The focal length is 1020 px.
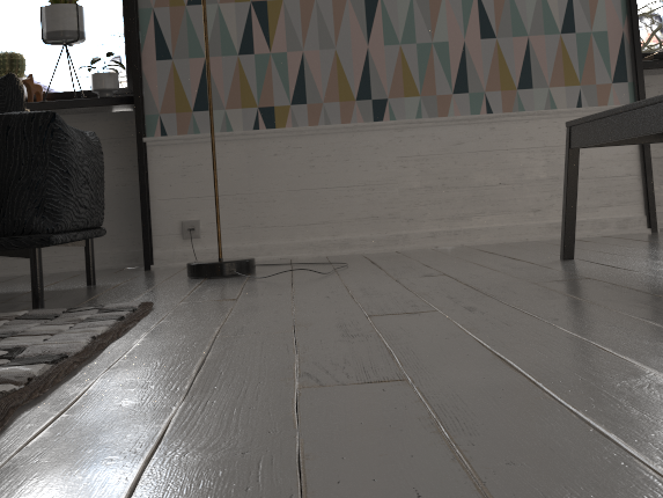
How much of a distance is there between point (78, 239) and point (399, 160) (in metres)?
1.79

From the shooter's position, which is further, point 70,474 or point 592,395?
point 592,395

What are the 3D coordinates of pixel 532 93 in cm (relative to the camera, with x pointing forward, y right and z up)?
(471, 93, 72)

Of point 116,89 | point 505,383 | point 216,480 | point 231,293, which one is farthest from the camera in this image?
point 116,89

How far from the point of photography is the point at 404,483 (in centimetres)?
95

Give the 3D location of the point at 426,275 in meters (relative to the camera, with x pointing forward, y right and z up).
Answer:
(3.23, 0.30, -0.08)

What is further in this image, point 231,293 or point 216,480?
point 231,293

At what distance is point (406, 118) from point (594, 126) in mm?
1689

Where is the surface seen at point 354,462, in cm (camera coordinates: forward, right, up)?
(103, 2, -21)

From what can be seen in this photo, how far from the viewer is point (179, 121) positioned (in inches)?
183

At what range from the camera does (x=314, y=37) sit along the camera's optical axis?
4.66 metres

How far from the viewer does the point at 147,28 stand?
4624 millimetres

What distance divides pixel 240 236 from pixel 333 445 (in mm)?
3604

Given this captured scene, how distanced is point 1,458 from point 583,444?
2.06ft

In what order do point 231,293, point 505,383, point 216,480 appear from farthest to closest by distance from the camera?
point 231,293, point 505,383, point 216,480

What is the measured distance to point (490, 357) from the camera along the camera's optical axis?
162cm

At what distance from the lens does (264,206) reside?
15.4 feet

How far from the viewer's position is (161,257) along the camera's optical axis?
4.66 metres

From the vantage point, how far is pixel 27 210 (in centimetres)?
301

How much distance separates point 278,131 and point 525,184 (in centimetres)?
117

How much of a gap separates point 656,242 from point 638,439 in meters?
3.11

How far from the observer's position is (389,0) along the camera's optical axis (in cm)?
466

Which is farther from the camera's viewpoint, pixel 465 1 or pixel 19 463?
pixel 465 1
